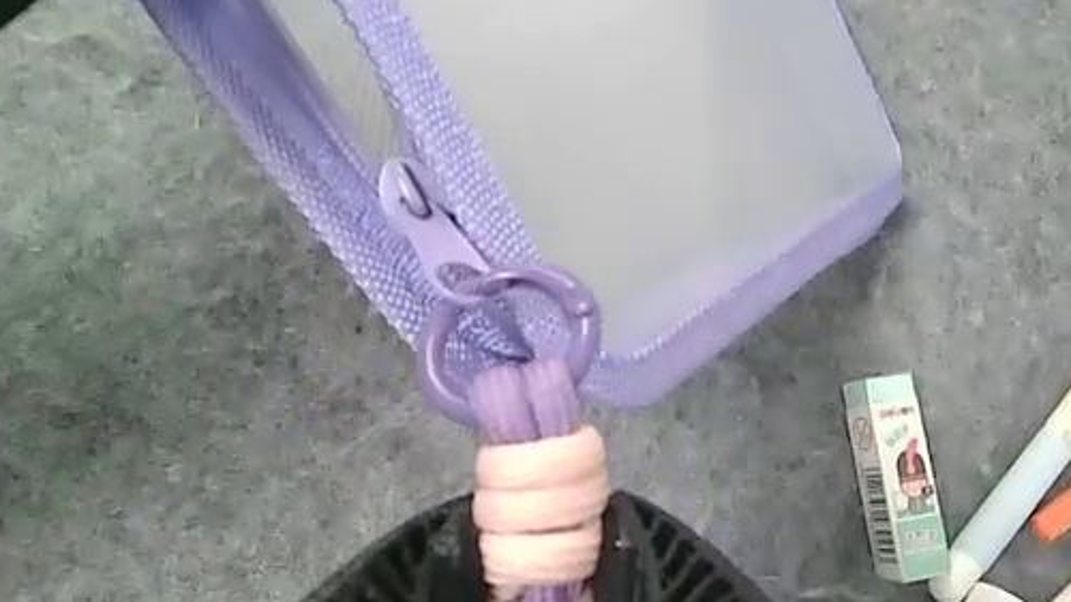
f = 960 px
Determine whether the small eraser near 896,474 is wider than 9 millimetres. yes
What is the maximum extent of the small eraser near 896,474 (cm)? It's about 6.0 centimetres long.
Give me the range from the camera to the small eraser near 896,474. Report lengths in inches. 11.2 inches.
